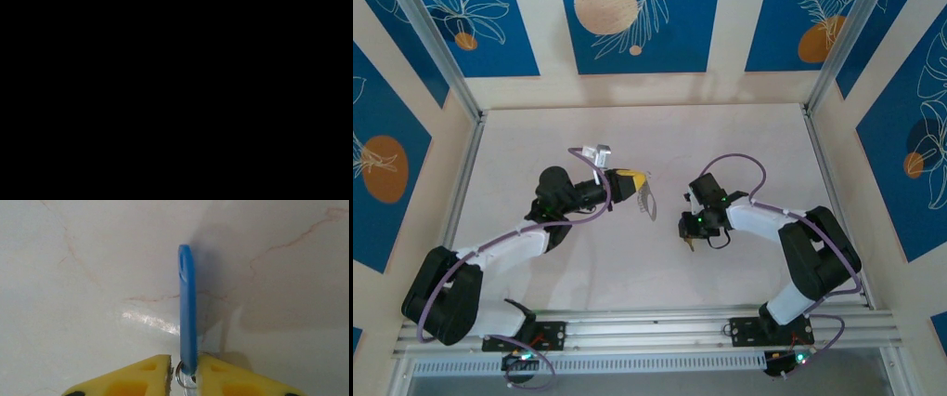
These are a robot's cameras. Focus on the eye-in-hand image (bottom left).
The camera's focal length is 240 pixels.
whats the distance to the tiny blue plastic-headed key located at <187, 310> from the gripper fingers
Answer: 25mm
